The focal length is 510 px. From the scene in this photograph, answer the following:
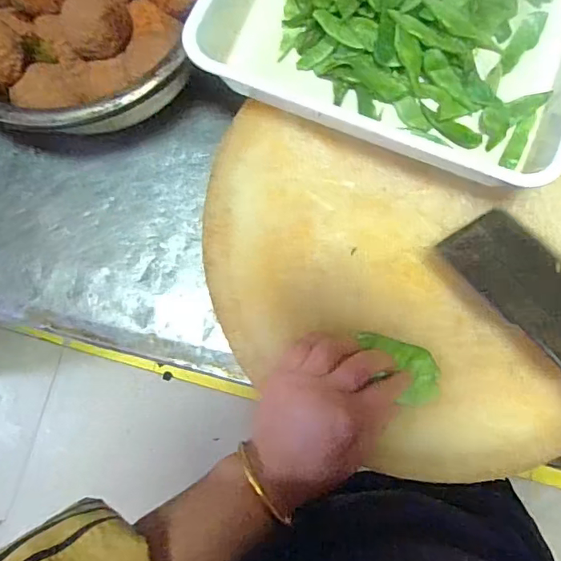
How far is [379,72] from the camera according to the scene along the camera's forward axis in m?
0.42

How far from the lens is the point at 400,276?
1.442 feet

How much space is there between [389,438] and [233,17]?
1.235ft

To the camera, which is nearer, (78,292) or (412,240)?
(412,240)

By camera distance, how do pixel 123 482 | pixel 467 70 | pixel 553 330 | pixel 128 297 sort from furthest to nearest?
pixel 123 482 → pixel 128 297 → pixel 467 70 → pixel 553 330

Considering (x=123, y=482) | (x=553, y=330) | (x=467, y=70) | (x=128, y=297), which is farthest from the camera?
(x=123, y=482)

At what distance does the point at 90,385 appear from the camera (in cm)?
129.5

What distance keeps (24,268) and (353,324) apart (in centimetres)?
32.2

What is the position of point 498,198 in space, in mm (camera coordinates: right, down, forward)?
(198, -74, 440)

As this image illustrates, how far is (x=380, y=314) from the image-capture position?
0.44 meters

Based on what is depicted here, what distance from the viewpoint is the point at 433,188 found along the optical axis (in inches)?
17.56

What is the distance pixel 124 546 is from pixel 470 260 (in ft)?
1.00

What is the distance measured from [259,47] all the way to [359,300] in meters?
0.24

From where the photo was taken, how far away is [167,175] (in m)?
0.52

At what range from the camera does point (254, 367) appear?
0.42 meters

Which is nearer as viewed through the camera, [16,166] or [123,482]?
[16,166]

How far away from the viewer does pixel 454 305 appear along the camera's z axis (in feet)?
1.40

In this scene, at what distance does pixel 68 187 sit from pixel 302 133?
240 millimetres

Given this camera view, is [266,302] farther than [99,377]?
No

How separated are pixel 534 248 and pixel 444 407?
0.15 meters

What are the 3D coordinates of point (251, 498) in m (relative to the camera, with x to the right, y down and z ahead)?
(-0.019, 0.150, 0.348)

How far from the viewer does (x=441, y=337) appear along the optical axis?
42.1cm

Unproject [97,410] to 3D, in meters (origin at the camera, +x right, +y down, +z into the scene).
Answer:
(-0.448, 0.326, 1.300)
